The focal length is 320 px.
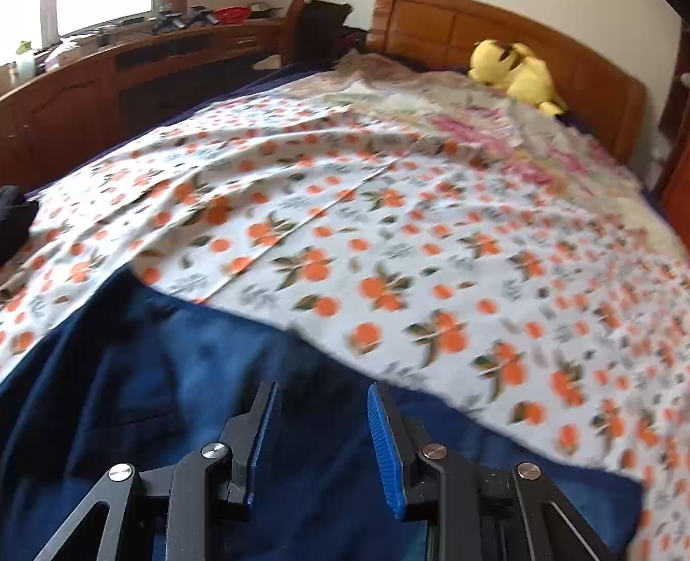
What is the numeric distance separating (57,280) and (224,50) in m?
1.374

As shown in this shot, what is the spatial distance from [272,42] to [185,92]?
627mm

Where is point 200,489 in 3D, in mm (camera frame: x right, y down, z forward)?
(-32, 46, 54)

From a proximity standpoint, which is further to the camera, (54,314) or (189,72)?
(189,72)

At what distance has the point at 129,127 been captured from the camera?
34.75 inches

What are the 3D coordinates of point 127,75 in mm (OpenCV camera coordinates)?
(-734, -746, 747)

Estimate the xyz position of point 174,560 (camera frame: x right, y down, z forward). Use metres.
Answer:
(-0.029, 0.049, 0.033)

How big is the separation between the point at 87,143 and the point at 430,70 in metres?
1.522

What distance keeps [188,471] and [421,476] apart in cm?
5.9

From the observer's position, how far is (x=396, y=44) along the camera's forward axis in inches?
51.53

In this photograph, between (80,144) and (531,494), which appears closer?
(531,494)

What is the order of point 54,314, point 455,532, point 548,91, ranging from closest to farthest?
point 455,532
point 54,314
point 548,91

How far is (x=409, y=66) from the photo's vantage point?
4.412 feet

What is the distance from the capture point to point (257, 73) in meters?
1.330

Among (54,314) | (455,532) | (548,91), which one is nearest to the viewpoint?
(455,532)

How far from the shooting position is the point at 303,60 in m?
1.006

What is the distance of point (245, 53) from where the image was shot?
121.0cm

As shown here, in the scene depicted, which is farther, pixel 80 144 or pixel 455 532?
pixel 80 144

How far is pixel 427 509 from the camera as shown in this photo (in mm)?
60

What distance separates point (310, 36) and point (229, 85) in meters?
0.505

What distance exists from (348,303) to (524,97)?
1359mm

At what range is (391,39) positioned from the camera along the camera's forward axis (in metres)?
1.306

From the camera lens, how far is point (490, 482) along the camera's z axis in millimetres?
64
